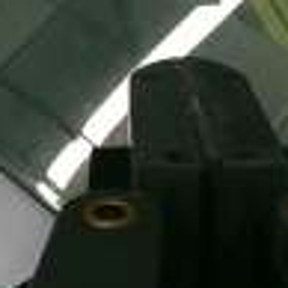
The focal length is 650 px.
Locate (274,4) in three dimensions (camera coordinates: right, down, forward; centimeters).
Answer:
(3.4, -3.6, 16.5)

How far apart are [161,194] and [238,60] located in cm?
3.7

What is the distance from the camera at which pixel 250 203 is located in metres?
0.08

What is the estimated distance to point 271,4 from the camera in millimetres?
165

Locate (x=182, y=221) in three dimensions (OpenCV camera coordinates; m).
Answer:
(0.005, 0.010, 0.084)

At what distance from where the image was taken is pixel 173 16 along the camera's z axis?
0.432 feet

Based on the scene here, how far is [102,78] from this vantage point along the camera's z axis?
0.416ft

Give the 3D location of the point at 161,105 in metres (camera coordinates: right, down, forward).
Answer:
(0.003, -0.006, 0.098)

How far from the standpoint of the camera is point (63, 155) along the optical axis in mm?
120

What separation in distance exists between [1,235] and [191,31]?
0.07 metres

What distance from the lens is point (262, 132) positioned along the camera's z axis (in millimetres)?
90

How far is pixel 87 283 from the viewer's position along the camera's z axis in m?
0.07

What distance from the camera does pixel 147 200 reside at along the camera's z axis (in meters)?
0.08

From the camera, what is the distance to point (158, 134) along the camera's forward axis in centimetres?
9.0

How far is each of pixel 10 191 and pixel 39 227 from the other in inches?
0.50
